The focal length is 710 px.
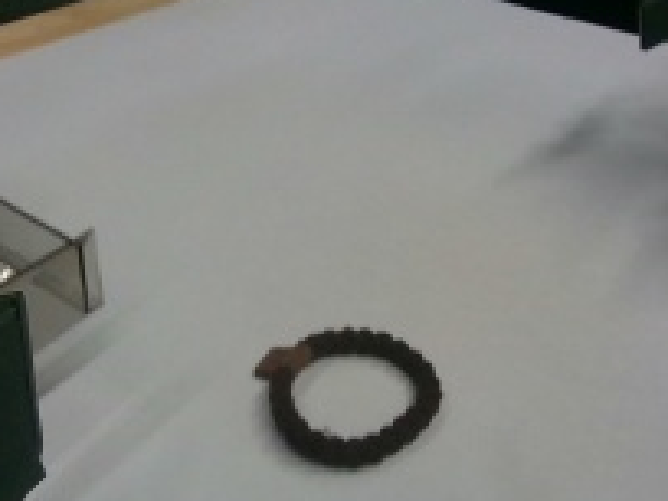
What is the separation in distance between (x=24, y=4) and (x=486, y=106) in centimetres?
216.1

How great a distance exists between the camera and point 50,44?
0.478 m

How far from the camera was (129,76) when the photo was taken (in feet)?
1.461

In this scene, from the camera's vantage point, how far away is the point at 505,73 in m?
0.495

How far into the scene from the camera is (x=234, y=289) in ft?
0.957

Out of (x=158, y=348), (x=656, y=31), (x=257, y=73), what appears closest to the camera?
(x=158, y=348)

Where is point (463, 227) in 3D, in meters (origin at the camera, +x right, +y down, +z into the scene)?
(0.061, -0.010, 0.342)

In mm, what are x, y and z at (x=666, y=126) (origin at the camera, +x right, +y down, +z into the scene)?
(205, -76, 448)

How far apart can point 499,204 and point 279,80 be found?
0.176 metres

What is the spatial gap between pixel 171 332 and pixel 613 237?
214 mm

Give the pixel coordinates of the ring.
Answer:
[355, 394]

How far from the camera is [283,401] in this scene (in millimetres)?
233

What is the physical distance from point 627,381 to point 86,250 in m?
0.199

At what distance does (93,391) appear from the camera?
0.242 meters

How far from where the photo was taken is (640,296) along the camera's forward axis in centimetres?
30.9

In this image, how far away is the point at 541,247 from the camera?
0.333 meters

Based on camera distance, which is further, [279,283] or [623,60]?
[623,60]

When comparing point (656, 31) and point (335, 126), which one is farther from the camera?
point (335, 126)
